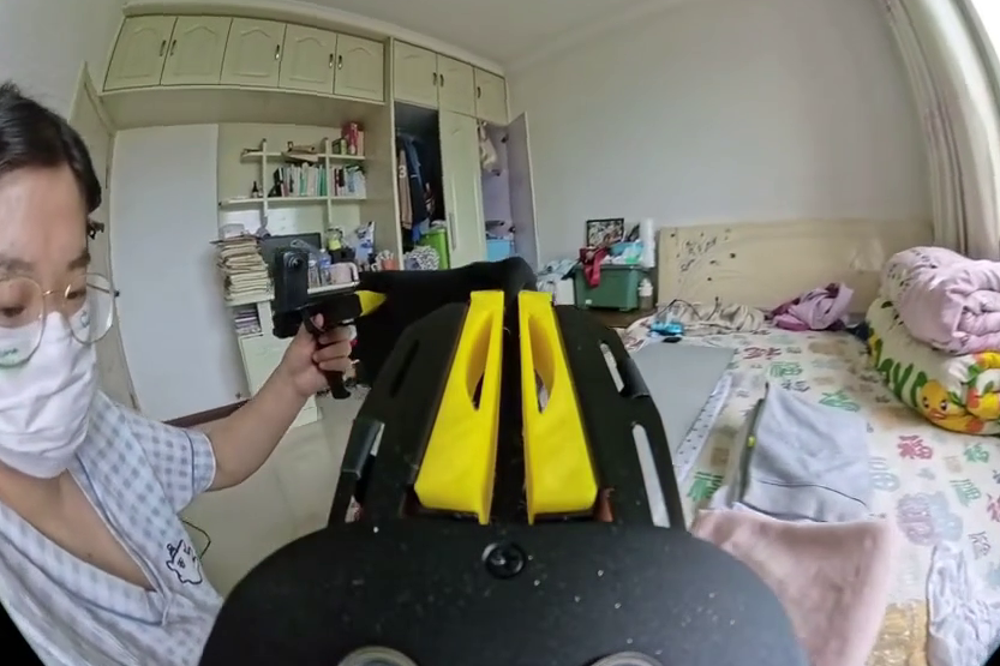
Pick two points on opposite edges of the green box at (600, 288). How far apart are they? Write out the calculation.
True span ≈ 45.3 cm
Endpoints: (575, 288), (638, 288)
Span in the image = 638 - 575 = 63 px
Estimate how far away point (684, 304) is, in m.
1.87
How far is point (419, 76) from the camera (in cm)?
236.0
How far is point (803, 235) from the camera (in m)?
1.58
